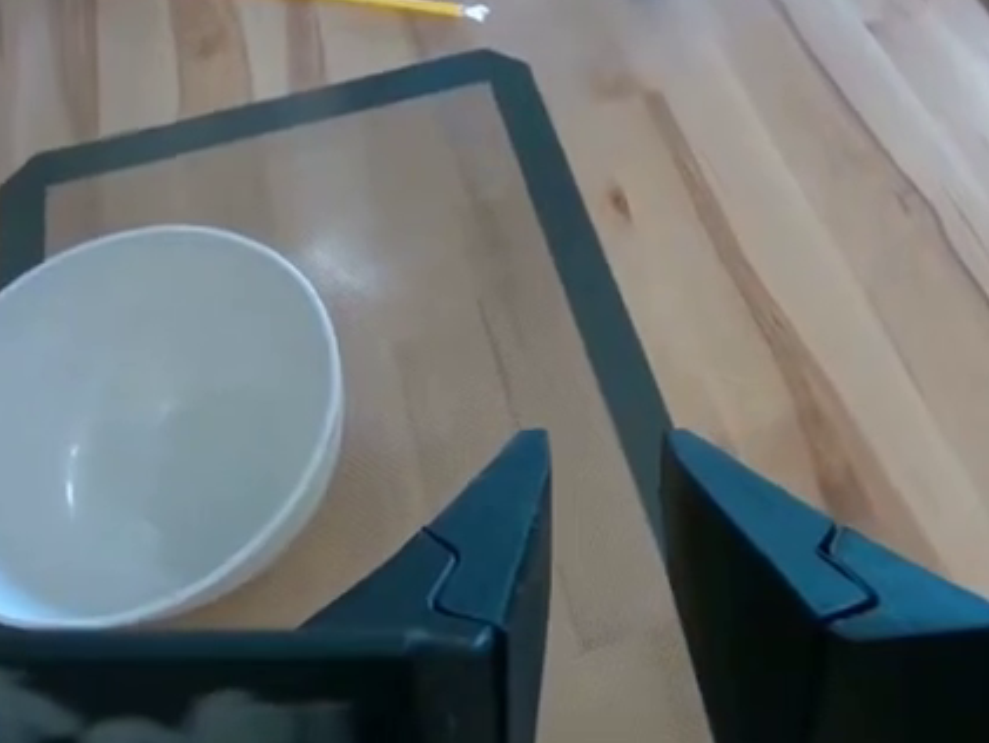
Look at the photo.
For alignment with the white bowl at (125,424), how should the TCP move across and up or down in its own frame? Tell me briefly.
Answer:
Move 18.9 centimeters to the left and 9.0 centimeters down.
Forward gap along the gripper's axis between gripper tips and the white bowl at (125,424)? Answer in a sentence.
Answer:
The approach depth from the fingertips to the white bowl is about 19.1 centimeters.
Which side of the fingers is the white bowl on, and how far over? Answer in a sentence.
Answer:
The arm's lateral step to align the jaws with the white bowl is 18.9 centimeters to the left.
